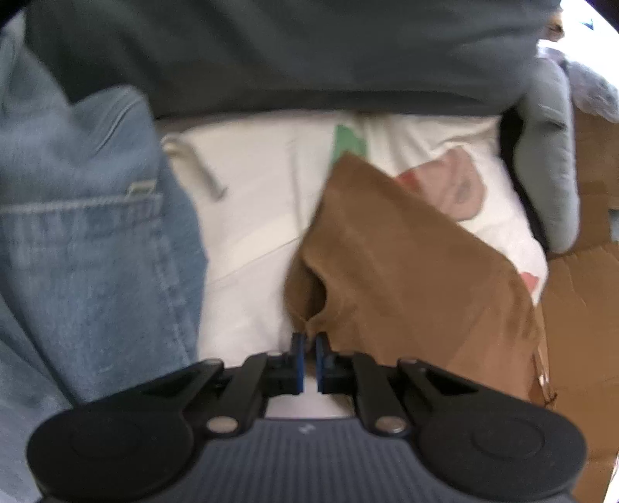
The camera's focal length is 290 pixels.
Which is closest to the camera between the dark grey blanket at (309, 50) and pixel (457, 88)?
the dark grey blanket at (309, 50)
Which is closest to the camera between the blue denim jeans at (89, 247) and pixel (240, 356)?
the blue denim jeans at (89, 247)
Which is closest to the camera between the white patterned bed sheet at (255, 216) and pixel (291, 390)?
pixel (291, 390)
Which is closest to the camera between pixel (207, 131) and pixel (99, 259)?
pixel (99, 259)
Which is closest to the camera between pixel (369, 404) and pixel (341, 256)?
pixel (369, 404)
